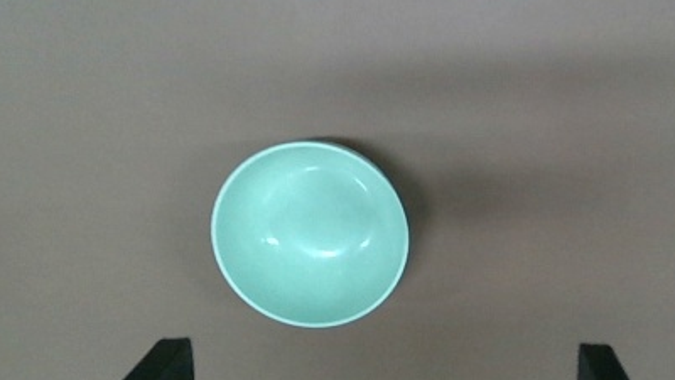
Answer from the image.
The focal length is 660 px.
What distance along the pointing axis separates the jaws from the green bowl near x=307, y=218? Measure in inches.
12.8 in
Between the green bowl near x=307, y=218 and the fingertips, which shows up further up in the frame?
The green bowl near x=307, y=218
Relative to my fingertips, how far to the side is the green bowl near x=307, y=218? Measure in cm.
Left 8.1 cm
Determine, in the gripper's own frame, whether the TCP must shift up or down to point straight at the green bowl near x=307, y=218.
Down
